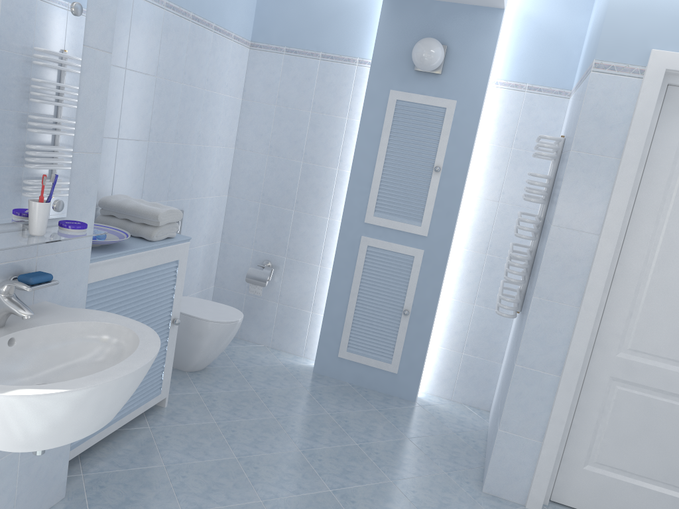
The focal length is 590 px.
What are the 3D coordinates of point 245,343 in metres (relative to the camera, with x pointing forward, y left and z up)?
(4.18, 0.67, -0.63)

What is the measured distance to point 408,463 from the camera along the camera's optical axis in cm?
299

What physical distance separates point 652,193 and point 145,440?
2555 mm

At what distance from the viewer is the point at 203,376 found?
3.54m

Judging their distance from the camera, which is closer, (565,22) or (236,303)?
(565,22)

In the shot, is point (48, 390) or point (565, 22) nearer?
point (48, 390)

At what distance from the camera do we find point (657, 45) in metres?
2.40

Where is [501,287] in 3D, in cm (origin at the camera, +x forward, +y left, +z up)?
(312, -86, -18)

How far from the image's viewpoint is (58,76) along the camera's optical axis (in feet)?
5.75

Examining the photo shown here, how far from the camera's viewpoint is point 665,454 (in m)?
2.71

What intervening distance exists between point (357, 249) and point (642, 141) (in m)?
1.76

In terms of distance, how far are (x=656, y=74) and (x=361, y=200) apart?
176 centimetres

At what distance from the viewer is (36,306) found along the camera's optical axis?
1861 millimetres

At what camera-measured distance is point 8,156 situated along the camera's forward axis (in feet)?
5.40

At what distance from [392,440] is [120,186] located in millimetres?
1961

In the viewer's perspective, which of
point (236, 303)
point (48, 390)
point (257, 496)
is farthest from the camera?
point (236, 303)

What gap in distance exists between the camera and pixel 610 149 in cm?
250

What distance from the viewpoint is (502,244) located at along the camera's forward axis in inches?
144

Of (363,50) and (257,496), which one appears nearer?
(257,496)

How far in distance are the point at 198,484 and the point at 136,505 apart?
28cm

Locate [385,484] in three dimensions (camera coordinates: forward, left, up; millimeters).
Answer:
(2772, -217, -1083)

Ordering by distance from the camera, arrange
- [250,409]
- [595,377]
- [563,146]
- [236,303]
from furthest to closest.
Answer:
[236,303] > [250,409] > [563,146] > [595,377]

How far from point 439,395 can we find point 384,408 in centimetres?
50
